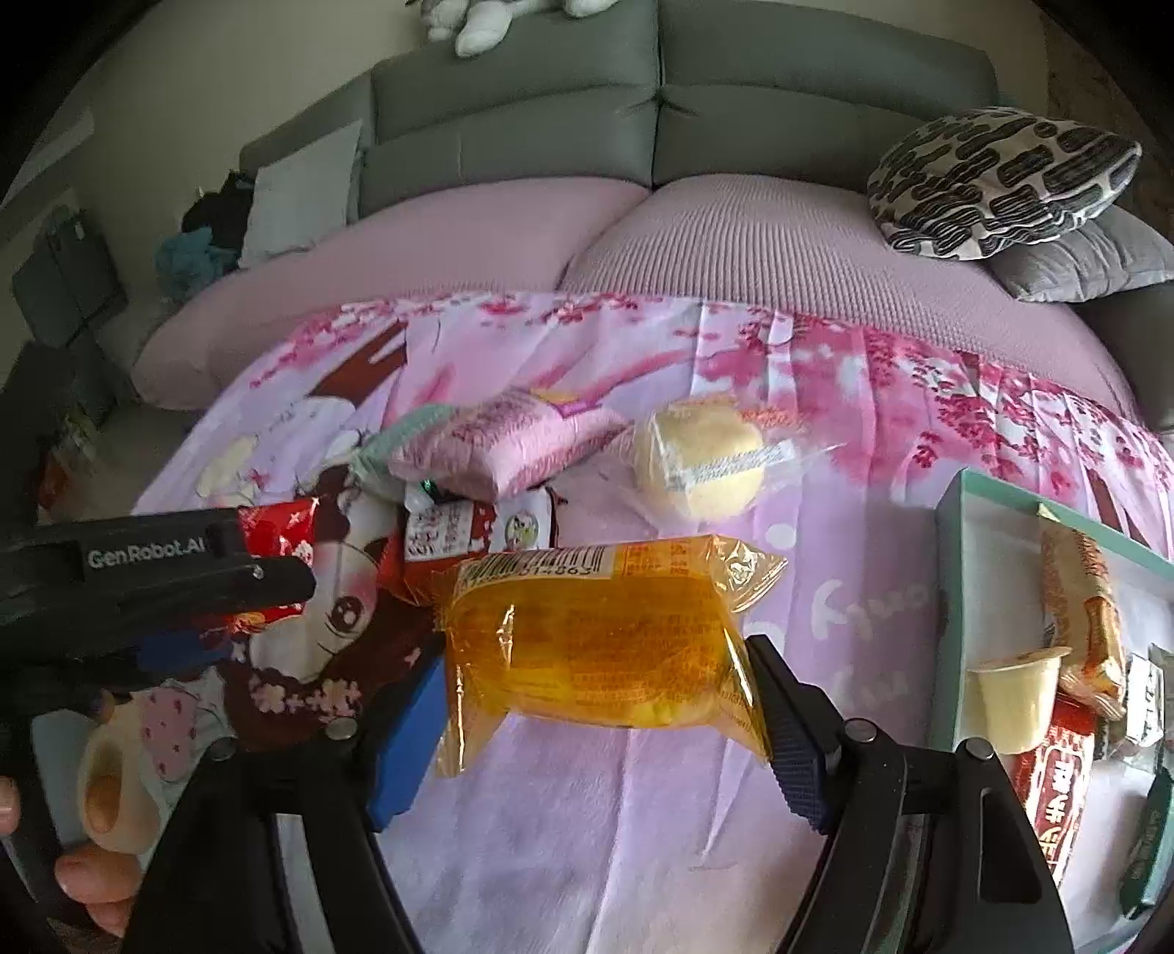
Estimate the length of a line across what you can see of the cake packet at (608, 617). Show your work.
Actual size ≈ 4.6 cm
Edges: (605, 546), (615, 726)
Size in pixels = √((615 - 605)² + (726 - 546)²) = 180 px
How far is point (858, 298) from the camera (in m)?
0.314
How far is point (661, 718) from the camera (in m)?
0.100
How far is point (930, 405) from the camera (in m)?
0.230
